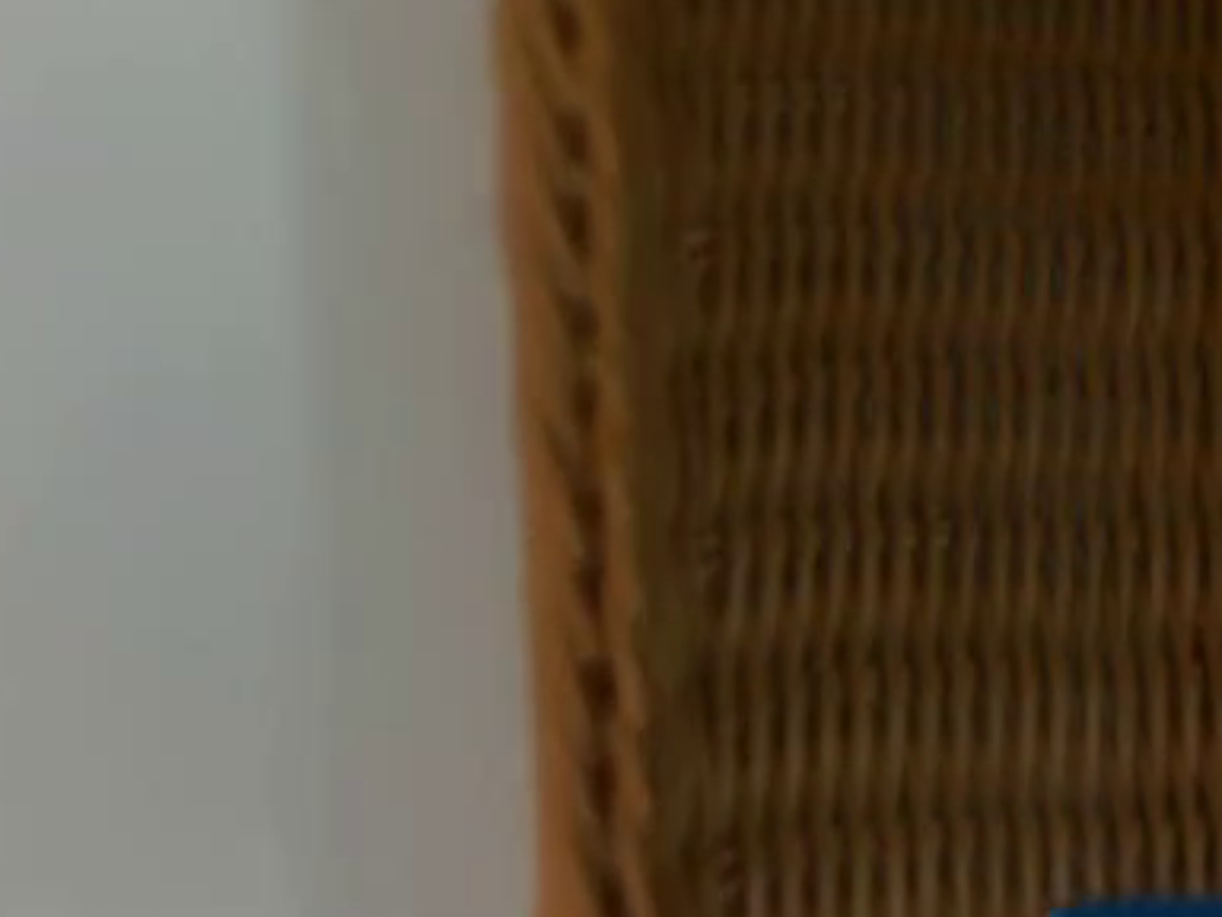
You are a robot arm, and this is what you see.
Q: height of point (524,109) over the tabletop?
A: It's 62 millimeters up.
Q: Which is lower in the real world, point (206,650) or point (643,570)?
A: Point (206,650) is lower.
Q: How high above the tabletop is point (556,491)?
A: Its height is 63 millimeters.
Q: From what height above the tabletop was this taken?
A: It's 290 millimeters up.
